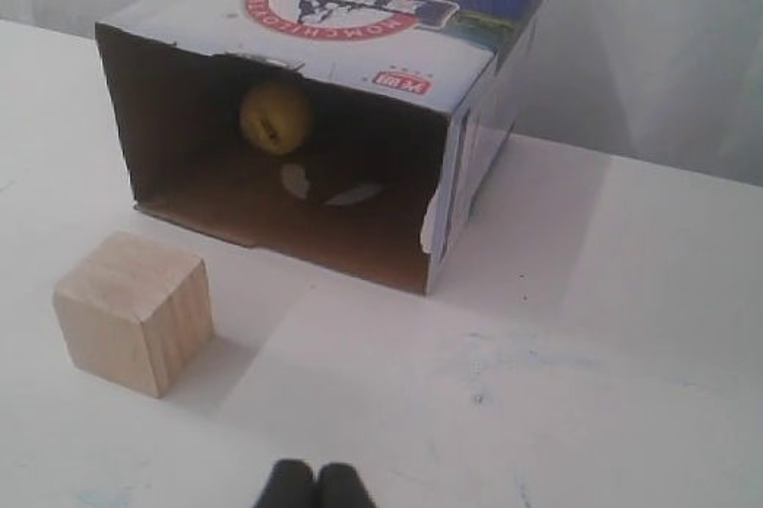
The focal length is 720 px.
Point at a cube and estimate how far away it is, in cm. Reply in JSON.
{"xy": [133, 305], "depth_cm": 38.3}
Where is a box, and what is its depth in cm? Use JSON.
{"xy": [412, 83], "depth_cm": 41.2}
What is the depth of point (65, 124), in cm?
65.0
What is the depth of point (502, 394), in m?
0.418
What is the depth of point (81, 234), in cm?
53.2
